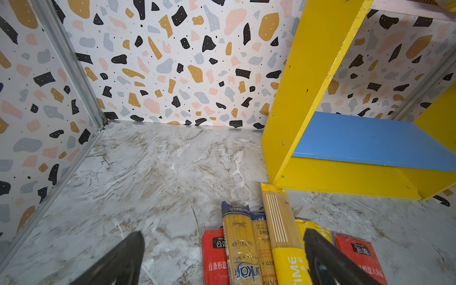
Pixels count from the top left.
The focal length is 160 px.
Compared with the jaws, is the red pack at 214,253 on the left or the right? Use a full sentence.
In the photo, the red pack at 214,253 is found to the left of the gripper.
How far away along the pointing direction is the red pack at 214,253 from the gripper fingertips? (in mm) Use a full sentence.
Projected onto the approach axis, the distance from the fingertips to the red pack at 214,253 comes to 139 millimeters.
